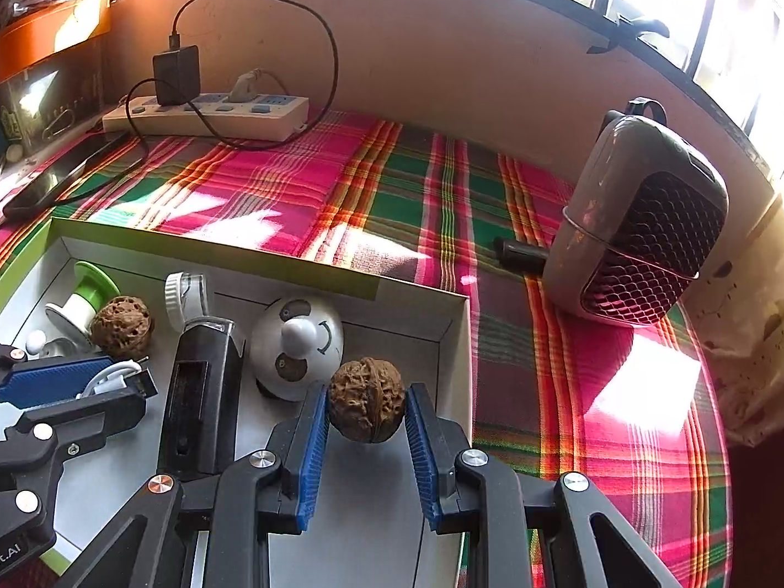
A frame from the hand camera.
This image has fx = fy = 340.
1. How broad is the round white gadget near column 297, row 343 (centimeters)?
about 3.9 centimeters
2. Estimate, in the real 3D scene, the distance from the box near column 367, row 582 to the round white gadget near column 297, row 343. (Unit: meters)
about 0.096 meters
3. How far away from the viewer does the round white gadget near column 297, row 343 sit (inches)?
about 5.0 inches
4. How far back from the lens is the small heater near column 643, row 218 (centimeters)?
about 12.4 centimeters
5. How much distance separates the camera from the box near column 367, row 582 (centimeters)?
about 9.3 centimeters
